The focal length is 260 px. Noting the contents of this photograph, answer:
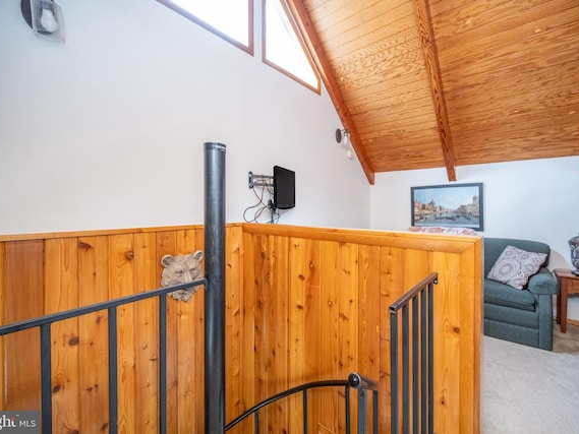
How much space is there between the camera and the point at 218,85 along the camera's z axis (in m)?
1.99

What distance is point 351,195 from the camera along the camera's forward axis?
3.97 meters

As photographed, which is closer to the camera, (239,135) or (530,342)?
(239,135)

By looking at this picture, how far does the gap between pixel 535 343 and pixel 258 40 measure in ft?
13.3

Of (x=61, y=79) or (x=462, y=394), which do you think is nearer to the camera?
(x=462, y=394)

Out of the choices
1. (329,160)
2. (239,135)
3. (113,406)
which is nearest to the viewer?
(113,406)

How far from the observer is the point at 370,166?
14.5 ft

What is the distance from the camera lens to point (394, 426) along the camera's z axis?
31.7 inches

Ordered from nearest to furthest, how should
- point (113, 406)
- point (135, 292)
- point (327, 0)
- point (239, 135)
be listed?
1. point (113, 406)
2. point (135, 292)
3. point (239, 135)
4. point (327, 0)

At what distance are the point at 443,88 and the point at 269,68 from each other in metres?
1.99

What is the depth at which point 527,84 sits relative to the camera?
2574 millimetres

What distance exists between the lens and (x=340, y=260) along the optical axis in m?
1.48

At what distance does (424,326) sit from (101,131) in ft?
6.12

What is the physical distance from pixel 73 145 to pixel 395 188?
165 inches

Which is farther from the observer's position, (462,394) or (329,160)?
(329,160)

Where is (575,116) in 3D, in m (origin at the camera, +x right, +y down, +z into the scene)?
(3.05, -1.07, 2.65)

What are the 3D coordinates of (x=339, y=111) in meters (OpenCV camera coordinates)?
(0.69, -1.46, 3.52)

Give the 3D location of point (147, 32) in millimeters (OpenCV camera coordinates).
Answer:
(-884, -1150, 1608)

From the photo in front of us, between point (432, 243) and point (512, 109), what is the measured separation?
9.28 ft

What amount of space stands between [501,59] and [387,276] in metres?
2.72

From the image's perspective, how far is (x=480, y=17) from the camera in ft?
7.49

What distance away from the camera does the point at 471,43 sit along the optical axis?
8.04ft

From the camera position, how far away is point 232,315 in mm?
2024
